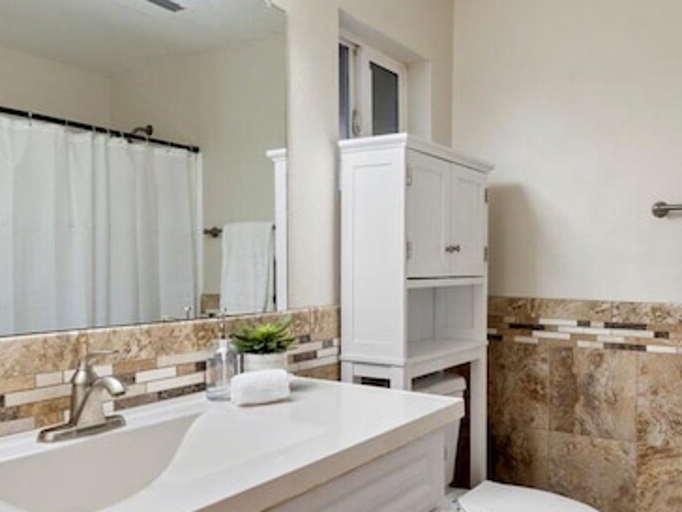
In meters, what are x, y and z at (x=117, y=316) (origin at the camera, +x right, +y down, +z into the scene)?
(-0.45, 0.13, 1.29)

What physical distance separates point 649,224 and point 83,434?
5.80ft

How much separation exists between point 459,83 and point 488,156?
1.10ft

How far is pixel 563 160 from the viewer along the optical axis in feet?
6.95

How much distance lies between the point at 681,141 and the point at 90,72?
1.75 metres

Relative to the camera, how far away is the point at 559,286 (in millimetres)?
2100

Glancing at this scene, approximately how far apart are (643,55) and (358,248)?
1.23 meters

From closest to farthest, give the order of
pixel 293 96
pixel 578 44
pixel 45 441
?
1. pixel 45 441
2. pixel 293 96
3. pixel 578 44

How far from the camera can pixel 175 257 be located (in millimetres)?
1426

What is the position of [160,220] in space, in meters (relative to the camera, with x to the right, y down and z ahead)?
(-0.39, -0.08, 1.41)

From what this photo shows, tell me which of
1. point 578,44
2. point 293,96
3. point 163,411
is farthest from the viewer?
point 578,44

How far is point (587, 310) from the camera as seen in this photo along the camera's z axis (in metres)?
2.02

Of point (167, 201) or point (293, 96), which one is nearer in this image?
point (167, 201)

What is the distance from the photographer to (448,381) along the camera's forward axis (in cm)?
195

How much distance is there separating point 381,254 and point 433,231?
208 mm

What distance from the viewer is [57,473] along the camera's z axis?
1014 mm

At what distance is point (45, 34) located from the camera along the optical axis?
4.13ft

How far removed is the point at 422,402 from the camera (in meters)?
1.21

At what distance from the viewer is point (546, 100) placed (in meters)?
2.17

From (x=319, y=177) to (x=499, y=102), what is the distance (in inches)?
37.1

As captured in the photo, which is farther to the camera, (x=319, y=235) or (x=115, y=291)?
(x=319, y=235)

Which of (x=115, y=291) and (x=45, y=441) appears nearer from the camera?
(x=45, y=441)

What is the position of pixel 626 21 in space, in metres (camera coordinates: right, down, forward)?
(1.02, -0.84, 2.00)
